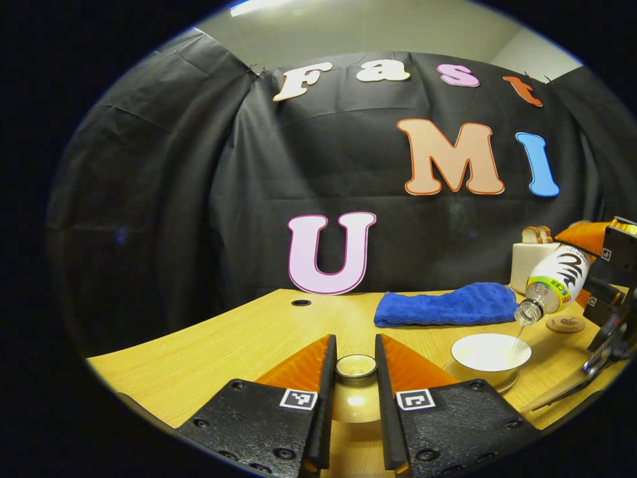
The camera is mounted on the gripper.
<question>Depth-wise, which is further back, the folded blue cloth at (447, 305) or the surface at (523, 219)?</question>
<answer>the surface at (523, 219)</answer>
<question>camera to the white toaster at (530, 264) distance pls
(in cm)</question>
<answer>35.8 cm</answer>
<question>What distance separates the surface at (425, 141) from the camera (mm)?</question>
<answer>621 mm</answer>
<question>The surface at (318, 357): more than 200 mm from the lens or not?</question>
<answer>no</answer>
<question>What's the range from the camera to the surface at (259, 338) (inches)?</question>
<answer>12.8 in</answer>
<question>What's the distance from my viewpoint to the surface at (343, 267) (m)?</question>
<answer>0.701 m</answer>
